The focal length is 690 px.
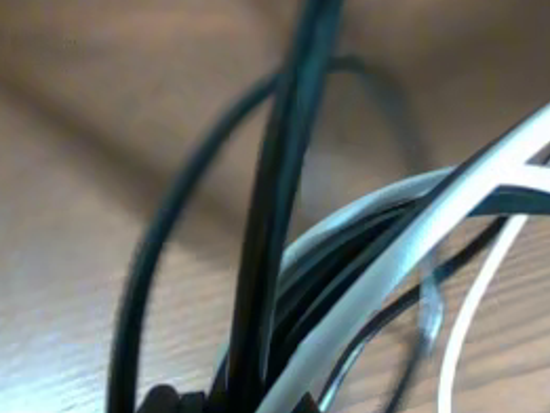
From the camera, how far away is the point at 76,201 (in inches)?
9.31

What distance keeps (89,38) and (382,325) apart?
15.8cm

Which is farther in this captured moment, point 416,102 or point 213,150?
point 416,102

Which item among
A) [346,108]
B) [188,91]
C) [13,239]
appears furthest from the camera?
[346,108]

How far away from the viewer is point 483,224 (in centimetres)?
30.4

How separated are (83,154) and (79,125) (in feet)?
0.035

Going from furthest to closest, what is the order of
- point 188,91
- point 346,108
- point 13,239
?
point 346,108
point 188,91
point 13,239

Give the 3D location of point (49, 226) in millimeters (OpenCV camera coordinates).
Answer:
(-78, 7, 233)

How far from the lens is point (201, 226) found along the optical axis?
0.833 ft

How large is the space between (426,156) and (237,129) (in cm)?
8.5

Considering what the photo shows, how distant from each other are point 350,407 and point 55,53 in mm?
175

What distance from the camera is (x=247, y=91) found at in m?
0.263

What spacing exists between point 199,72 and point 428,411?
167mm

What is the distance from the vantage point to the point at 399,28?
29.1 centimetres

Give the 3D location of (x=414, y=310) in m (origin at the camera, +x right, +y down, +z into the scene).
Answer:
(0.057, 0.043, 0.289)

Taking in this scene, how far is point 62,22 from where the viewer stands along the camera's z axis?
236 mm

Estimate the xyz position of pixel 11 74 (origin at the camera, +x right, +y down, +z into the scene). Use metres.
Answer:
(-0.091, -0.045, 0.229)

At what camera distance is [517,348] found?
0.308 metres

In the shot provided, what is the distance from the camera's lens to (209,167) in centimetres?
25.6

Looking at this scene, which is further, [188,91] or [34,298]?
[188,91]

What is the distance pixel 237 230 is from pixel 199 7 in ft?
0.282

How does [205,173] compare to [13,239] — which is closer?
[13,239]

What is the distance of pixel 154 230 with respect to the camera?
0.247 meters
